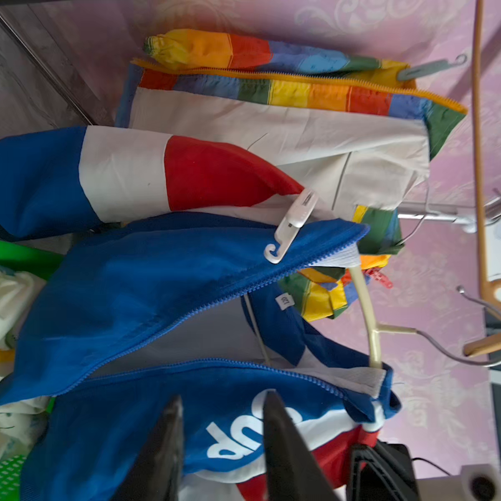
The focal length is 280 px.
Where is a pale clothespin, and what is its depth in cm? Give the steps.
Position in the image: (293, 223)
Endpoints: (268, 260), (312, 191)
Apparent span = √((312 − 268)² + (260 − 191)²) = 82 px
Real span ≈ 6.1 cm
Distance from the camera = focal length × real span ÷ apparent span = 280 × 6.1 ÷ 82 = 20.8 cm
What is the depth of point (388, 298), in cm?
81.5
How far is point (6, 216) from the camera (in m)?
0.251
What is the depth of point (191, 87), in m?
0.440
